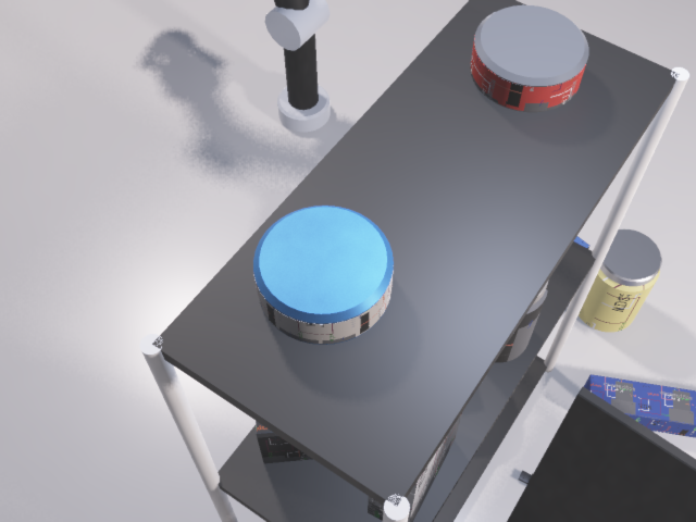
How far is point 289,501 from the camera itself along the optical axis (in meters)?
0.72

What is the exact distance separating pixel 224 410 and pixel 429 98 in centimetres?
57.1

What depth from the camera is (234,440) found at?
1.03 metres

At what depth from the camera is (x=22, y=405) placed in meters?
1.06

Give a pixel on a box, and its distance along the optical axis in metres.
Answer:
[673, 408], 1.007 metres

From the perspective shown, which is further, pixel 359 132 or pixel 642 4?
pixel 642 4

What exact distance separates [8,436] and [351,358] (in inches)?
27.18

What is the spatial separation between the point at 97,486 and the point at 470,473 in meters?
0.44

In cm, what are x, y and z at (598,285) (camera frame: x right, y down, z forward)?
(31.5, 3.1, 103.4)

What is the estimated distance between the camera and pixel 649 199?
1228mm

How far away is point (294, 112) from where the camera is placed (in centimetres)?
127.6

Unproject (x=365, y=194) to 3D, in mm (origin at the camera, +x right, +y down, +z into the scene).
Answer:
(12, -46, 575)

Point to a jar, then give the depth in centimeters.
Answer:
(622, 282), 100.4 centimeters

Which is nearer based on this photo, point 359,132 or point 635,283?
point 359,132

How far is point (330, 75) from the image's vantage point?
1367 mm

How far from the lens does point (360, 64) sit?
1.38m

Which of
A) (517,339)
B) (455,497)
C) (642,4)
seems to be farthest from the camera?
(642,4)

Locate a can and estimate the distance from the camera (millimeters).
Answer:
[323, 274], 498 millimeters

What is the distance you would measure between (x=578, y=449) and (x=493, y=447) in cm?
37.5

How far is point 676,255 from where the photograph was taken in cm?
117.4
